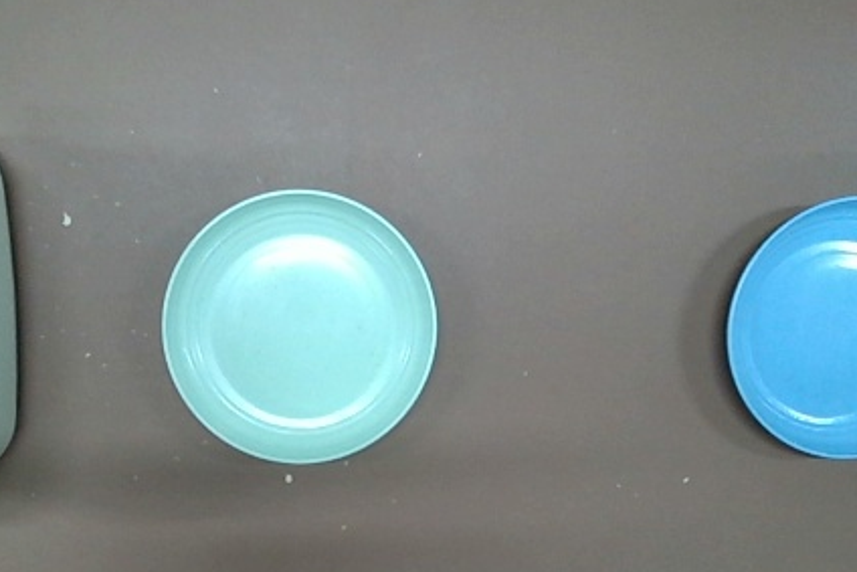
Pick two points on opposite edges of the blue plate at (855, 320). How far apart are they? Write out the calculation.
Physical size ≈ 20.0 cm
Edge pixels: (855, 197), (855, 457)
Size in pixels = 457 - 197 = 260 px
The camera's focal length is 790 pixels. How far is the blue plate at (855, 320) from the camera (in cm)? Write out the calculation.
Depth = focal length · physical size / size in pixels = 790 · 20.0 / 260 = 60.8 cm
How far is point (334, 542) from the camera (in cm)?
61.4
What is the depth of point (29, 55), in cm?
56.0
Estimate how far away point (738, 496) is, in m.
0.623
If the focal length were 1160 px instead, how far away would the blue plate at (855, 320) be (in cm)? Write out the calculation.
Depth = focal length · physical size / size in pixels = 1160 · 20.0 / 260 = 89.2 cm
